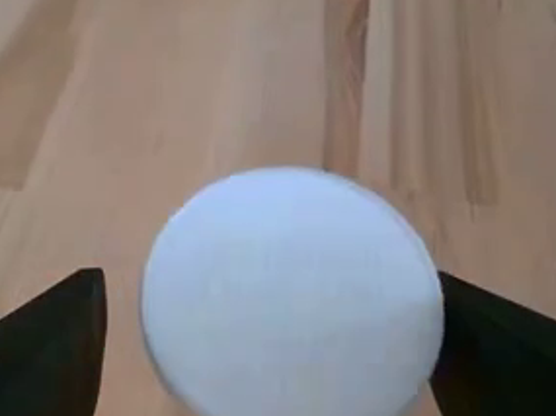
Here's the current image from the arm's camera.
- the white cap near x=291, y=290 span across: 4 centimeters
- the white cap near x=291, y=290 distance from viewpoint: 10 centimeters
